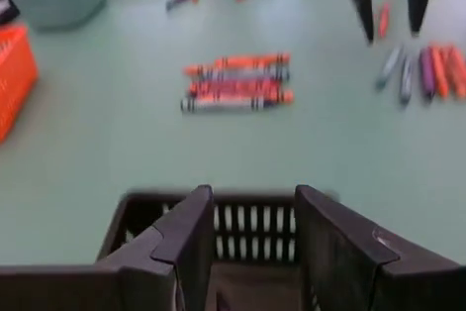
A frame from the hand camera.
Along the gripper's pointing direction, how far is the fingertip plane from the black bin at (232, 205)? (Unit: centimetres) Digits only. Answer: 5.4
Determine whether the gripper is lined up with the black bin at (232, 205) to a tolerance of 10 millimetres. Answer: no
